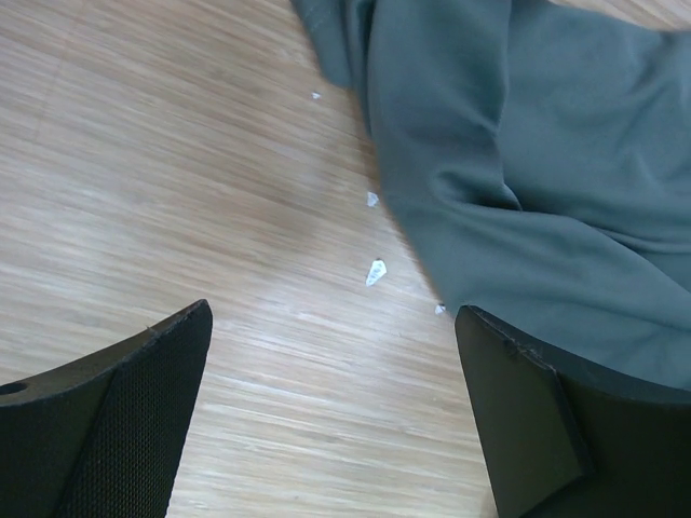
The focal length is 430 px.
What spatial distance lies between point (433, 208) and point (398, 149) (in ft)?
0.117

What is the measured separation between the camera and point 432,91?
0.612 ft

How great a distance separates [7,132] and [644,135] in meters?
0.318

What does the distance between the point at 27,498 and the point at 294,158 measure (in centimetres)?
17.5

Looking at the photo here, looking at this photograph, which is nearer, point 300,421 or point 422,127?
point 422,127

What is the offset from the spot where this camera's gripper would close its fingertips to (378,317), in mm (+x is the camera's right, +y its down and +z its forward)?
(22, 14, 97)

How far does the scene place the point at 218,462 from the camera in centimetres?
25.0

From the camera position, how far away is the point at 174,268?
0.216 meters

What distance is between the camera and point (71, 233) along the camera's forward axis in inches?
7.94

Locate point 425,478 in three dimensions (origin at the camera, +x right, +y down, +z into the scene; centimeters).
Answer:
(5.4, 14.7, 28.4)

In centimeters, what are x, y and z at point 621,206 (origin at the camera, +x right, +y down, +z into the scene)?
(15.8, -3.2, 24.2)

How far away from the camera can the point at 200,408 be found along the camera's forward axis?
239mm

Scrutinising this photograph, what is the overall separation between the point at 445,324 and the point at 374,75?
0.482 feet

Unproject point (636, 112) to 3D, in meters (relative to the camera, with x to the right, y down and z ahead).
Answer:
(0.155, -0.080, 0.225)

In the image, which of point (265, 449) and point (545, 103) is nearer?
point (545, 103)

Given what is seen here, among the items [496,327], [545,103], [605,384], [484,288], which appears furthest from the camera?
[484,288]

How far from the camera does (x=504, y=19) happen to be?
188 mm

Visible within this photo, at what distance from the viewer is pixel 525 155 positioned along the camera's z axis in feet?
0.717

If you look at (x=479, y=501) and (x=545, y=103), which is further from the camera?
(x=479, y=501)

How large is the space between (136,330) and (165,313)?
0.058 feet

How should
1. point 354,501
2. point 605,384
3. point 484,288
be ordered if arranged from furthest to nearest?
point 354,501
point 484,288
point 605,384

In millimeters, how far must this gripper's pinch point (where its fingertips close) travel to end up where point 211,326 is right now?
46

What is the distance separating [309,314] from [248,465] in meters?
0.103

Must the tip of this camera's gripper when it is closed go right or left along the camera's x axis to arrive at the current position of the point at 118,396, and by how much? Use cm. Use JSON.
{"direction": "left", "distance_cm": 4.3}

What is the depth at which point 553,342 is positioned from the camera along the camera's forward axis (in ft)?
0.856

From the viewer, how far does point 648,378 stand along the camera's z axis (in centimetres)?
29.4

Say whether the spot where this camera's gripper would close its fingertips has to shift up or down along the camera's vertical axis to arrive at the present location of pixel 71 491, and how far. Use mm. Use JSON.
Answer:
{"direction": "down", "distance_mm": 21}
